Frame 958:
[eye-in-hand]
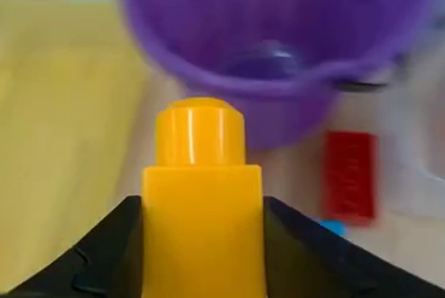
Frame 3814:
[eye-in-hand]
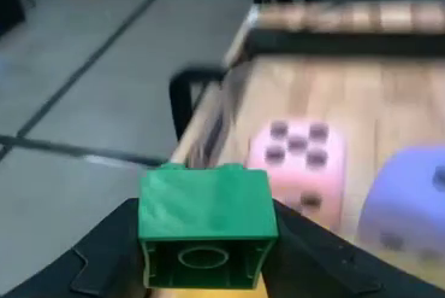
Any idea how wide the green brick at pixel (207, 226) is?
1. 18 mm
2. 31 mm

2.

